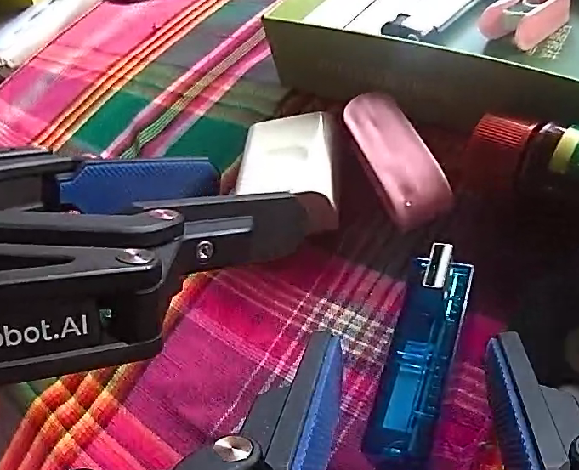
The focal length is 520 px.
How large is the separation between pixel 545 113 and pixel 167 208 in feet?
0.37

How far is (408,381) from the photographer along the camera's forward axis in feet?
0.37

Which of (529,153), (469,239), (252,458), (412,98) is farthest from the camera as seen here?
(412,98)

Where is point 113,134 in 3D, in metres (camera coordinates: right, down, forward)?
(-0.089, -0.048, 0.247)

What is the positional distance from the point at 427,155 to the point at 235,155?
8.6cm

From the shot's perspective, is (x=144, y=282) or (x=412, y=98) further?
(x=412, y=98)

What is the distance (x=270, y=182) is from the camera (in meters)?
0.16

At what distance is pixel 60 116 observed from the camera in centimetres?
27.9

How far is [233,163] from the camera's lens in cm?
20.5

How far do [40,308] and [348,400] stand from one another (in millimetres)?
84

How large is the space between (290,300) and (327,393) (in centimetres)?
5.7

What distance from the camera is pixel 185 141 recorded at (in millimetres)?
223

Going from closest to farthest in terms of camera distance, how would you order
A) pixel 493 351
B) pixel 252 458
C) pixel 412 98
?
pixel 252 458 → pixel 493 351 → pixel 412 98

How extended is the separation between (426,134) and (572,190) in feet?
0.23

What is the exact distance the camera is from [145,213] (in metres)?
0.12

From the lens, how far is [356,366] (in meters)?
0.14

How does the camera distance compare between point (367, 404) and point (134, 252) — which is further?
point (367, 404)

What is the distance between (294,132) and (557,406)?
12.2 centimetres

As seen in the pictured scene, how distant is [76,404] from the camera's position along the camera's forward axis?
15.8cm

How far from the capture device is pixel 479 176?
145mm

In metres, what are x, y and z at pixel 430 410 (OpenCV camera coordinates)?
(0.029, 0.038, 0.106)

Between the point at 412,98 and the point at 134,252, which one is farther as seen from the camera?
the point at 412,98

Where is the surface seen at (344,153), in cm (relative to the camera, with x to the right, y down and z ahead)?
(2.0, -3.0, 18.9)
